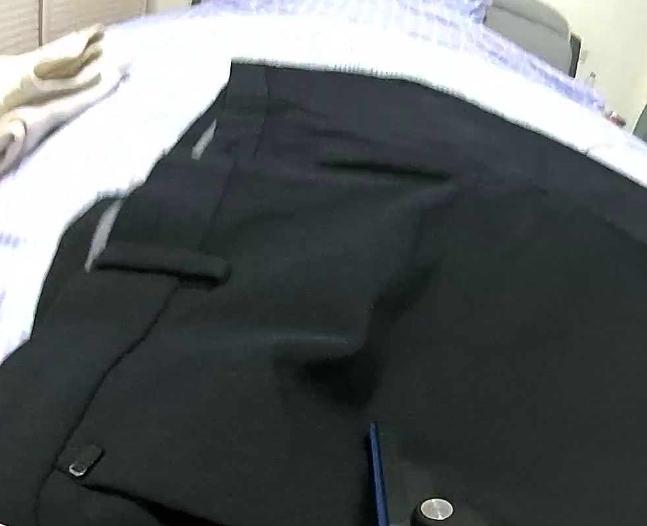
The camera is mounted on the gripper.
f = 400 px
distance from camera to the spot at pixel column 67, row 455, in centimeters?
7.8
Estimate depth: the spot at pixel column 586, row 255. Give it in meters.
0.213
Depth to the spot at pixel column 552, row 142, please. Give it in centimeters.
38.9
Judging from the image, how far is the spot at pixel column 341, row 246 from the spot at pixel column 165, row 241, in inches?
2.8
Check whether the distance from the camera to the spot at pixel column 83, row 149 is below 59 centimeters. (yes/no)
Yes
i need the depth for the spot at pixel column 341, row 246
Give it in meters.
0.163
